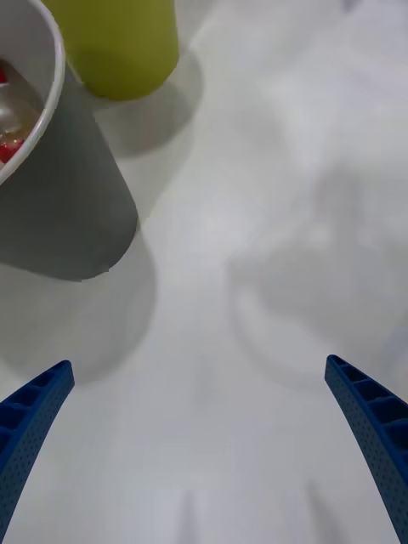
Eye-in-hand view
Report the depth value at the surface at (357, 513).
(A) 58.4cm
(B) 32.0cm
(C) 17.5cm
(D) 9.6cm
B
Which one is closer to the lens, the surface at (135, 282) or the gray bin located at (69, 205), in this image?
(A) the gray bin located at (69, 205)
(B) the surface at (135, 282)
A
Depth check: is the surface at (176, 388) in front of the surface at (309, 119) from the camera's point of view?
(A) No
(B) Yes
B
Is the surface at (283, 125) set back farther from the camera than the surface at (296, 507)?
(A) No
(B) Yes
B
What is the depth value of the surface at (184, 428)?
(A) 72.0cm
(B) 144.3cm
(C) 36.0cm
C
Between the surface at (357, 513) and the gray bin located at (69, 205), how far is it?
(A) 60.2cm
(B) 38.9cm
B
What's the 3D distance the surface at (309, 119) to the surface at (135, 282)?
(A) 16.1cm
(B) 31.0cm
B
